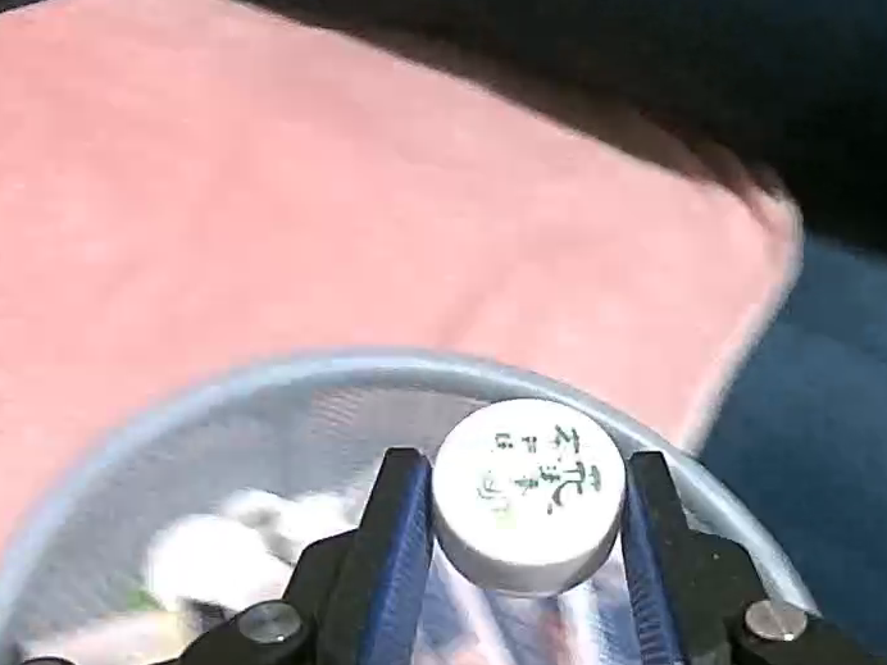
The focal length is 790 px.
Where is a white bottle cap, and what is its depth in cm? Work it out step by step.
Position in the image: (526, 483)
Opposite edges: (528, 399), (528, 595)
Size in the image = 595 - 399 = 196 px
Physical size ~ 3.1 cm
Distance = focal length * physical size / size in the image = 790 * 3.1 / 196 = 12.5 cm
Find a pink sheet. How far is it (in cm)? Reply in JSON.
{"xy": [169, 182], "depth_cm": 36.6}
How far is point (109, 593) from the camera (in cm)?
19.0
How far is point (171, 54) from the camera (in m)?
0.436
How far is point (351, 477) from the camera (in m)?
0.246
